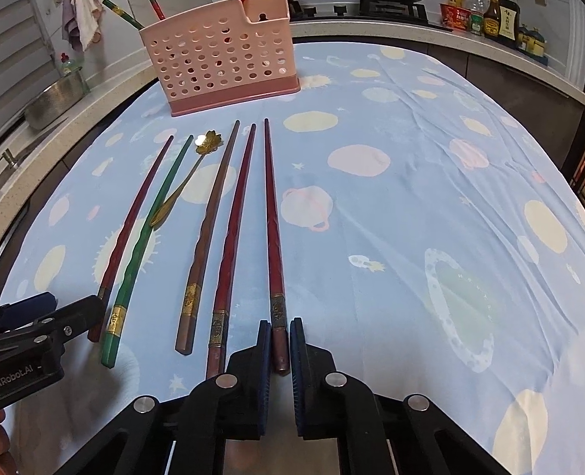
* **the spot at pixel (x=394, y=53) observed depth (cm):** 40.7
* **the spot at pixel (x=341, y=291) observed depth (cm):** 13.2
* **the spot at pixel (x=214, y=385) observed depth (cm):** 7.0
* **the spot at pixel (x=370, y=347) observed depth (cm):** 11.2
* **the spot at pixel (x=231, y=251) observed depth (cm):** 15.6
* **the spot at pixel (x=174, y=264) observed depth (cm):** 15.7
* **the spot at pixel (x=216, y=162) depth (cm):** 22.3
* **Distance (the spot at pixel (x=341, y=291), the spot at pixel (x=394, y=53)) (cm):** 51.2
